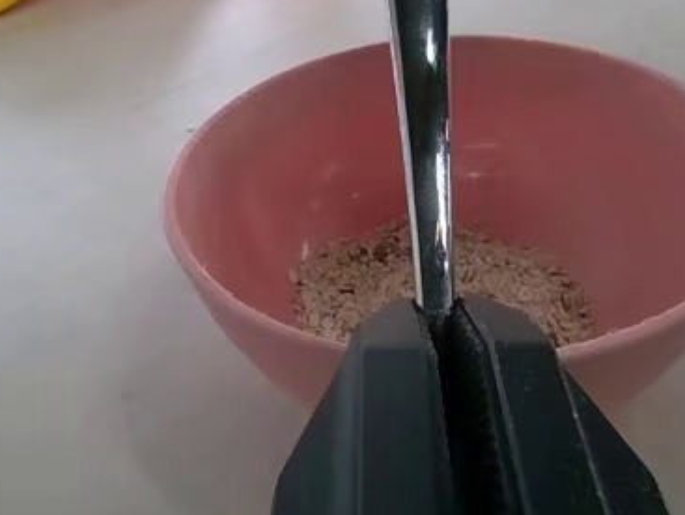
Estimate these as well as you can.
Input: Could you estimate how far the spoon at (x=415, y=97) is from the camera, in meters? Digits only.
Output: 0.099
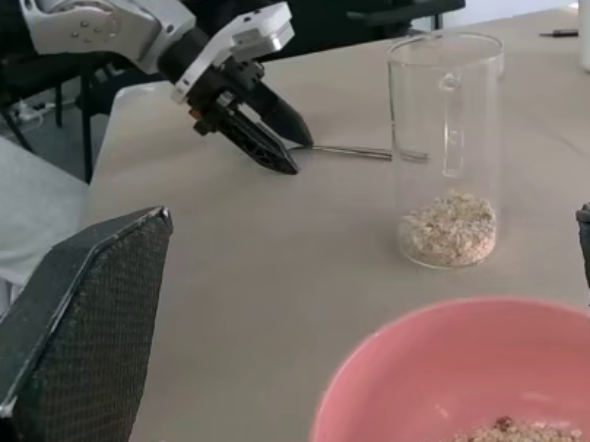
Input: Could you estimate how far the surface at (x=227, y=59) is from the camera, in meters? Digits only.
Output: 0.434
